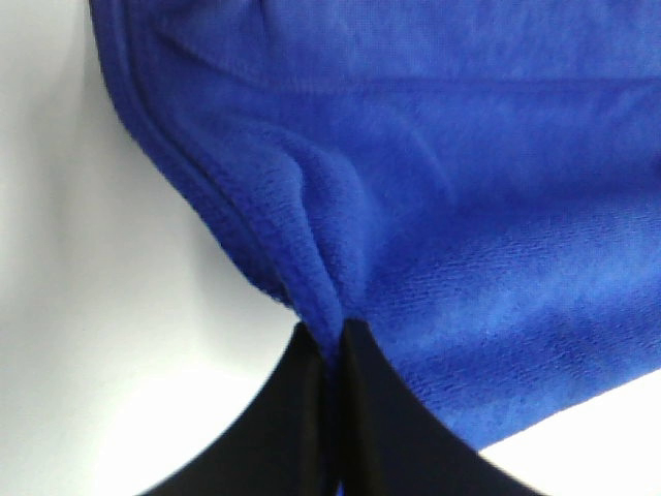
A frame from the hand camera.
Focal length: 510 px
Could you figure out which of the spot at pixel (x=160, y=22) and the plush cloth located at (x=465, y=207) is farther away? plush cloth located at (x=465, y=207)
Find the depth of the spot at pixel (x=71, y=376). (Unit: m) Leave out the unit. 0.162
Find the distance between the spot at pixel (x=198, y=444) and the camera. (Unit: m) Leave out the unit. 0.185
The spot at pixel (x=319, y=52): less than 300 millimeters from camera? Yep.
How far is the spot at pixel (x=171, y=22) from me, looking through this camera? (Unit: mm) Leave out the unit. 163
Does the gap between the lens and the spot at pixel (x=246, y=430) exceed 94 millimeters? Nope.
